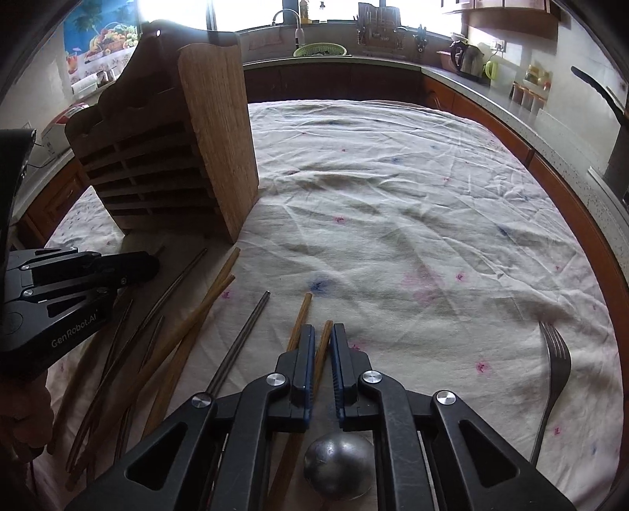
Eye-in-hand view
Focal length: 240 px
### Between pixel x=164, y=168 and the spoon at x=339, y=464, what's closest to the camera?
The spoon at x=339, y=464.

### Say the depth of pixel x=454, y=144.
27.4 centimeters.

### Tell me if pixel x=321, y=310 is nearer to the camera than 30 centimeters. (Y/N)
Y.

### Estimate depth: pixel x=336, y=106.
34.4 centimeters.

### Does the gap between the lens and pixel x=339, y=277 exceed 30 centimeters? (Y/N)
N.

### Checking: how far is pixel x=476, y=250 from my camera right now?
15.8 centimeters.

